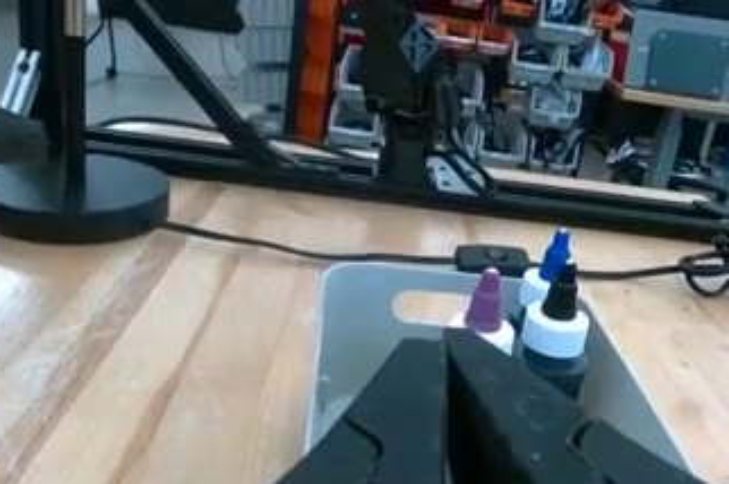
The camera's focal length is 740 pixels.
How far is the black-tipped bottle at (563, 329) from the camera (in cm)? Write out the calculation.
Real size ≈ 2.7 cm
Edges: (524, 329), (587, 329)
Size in the image = 587 − 524 = 63 px
Distance from the camera = focal length × real size / size in the image = 740 × 2.7 / 63 = 31.7 cm
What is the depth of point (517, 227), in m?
0.713
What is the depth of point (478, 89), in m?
2.251
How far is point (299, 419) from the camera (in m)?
0.393
